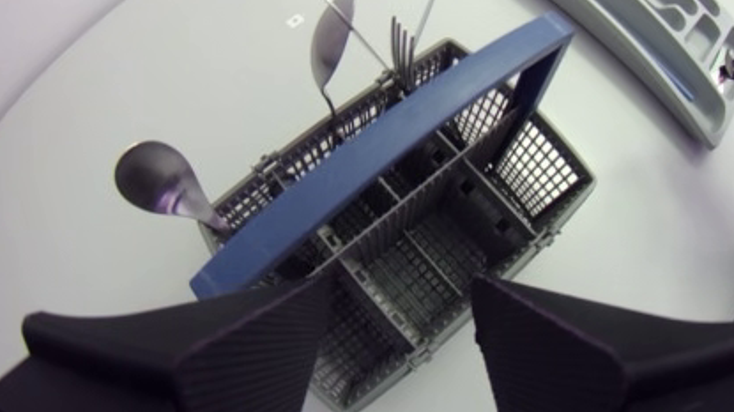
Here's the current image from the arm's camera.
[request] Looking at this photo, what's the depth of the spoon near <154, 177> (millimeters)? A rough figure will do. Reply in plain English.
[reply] 187 millimetres, roughly.
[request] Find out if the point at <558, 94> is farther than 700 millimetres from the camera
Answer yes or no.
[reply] No.
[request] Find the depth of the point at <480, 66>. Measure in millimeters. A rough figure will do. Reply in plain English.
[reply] The point at <480, 66> sits about 147 millimetres away.
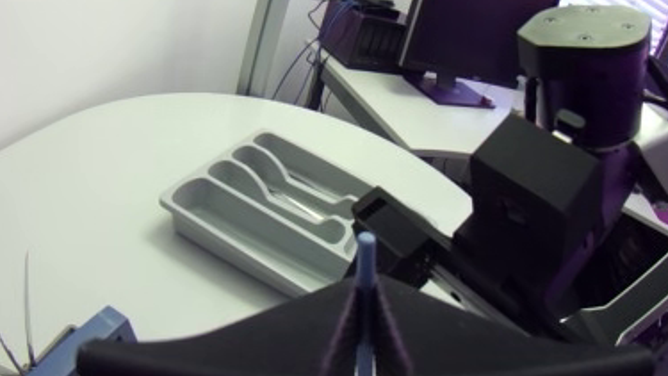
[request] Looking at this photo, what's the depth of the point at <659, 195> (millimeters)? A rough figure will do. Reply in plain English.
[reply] 170 millimetres, roughly.
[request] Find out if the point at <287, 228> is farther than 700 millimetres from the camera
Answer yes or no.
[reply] No.
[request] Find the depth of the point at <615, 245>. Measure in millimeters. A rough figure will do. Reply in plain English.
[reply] The point at <615, 245> sits about 1639 millimetres away.
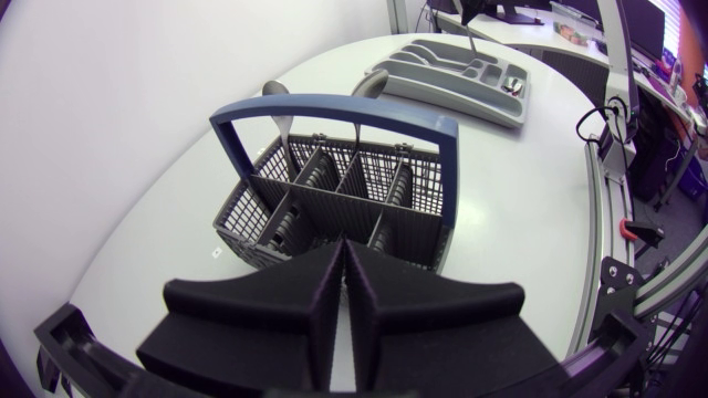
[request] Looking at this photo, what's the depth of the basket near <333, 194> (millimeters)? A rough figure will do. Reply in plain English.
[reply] 236 millimetres, roughly.
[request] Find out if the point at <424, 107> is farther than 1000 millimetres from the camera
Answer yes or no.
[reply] No.
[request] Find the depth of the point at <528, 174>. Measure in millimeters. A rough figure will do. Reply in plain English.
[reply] The point at <528, 174> sits about 327 millimetres away.
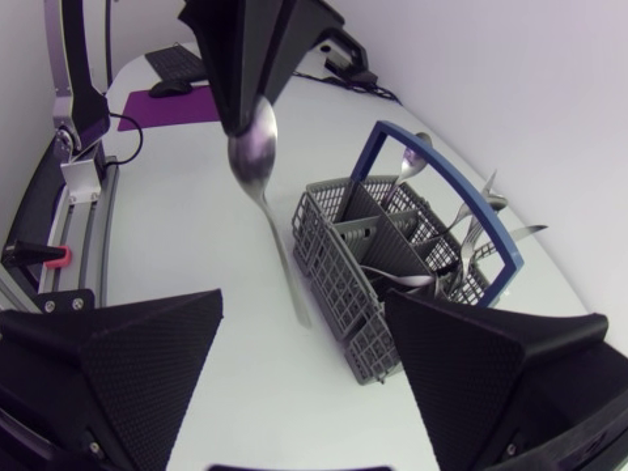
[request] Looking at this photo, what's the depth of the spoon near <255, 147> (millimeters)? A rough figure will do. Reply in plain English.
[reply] 103 millimetres, roughly.
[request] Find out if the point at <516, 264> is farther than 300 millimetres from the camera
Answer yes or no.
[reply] No.
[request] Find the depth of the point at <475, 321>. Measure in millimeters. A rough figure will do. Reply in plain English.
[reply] The point at <475, 321> sits about 56 millimetres away.
